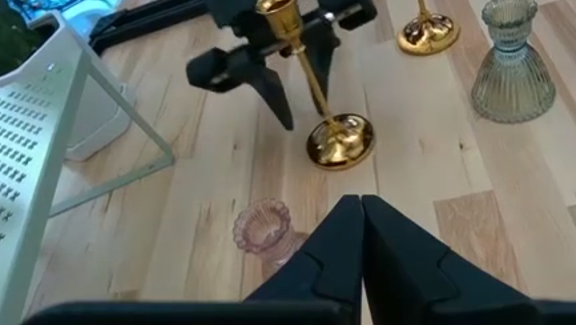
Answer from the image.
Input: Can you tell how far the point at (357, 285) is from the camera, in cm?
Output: Maybe 6.4 cm.
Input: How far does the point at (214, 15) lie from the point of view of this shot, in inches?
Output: Estimated at 14.5 in.
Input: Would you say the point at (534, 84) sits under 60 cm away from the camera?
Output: Yep
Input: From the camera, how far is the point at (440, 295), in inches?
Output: Looks like 2.3 in.
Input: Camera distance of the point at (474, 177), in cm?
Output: 35.0 cm, roughly.
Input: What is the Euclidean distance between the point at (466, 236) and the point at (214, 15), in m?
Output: 0.273 m or so.
